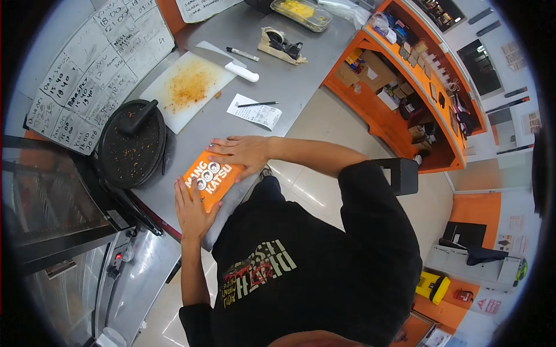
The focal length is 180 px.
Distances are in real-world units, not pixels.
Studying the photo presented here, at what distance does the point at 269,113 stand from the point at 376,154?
134.9 cm

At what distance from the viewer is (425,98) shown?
2.755 feet

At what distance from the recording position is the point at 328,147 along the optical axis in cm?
37.8

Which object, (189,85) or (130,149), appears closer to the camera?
(130,149)

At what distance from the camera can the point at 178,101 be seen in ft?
1.648

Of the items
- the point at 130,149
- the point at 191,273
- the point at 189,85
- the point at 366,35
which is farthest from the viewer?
the point at 366,35

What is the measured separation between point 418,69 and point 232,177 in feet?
4.813

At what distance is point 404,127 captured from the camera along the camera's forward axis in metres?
1.605

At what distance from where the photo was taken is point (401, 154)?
151.8cm

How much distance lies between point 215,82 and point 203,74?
0.208 ft

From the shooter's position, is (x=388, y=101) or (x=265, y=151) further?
(x=388, y=101)

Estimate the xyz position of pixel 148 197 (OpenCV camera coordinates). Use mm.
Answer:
(-407, 79, 457)

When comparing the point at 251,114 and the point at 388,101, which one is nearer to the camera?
the point at 251,114

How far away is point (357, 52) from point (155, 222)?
72.01 inches

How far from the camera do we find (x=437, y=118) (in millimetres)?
881

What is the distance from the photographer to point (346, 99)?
1492 mm

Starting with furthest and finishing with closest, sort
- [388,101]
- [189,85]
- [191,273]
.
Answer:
1. [388,101]
2. [189,85]
3. [191,273]

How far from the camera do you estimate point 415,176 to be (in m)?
1.141

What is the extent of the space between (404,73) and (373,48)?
10.67 inches

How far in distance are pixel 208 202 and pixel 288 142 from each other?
26.3cm

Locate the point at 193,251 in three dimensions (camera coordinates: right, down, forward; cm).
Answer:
(-20.5, 19.5, 37.5)

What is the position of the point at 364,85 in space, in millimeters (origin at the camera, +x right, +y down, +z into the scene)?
(882, -876, 1473)

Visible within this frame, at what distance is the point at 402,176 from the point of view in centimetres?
111.1
